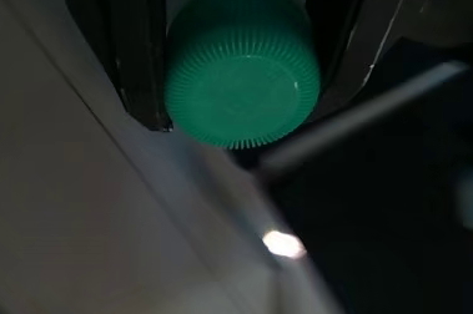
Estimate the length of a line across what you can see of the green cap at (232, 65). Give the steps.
True span ~ 2.4 cm
Edge pixels: (166, 65), (317, 65)
Span in pixels = 317 - 166 = 151 px
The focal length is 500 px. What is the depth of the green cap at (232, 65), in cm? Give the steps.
Depth = focal length * true span / span in pixels = 500 * 2.4 / 151 = 7.9 cm
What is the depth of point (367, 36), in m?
0.075
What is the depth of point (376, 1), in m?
0.068
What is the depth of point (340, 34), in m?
0.075
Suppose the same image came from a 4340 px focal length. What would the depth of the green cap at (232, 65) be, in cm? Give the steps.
Depth = focal length * true span / span in pixels = 4340 * 2.4 / 151 = 69.0 cm
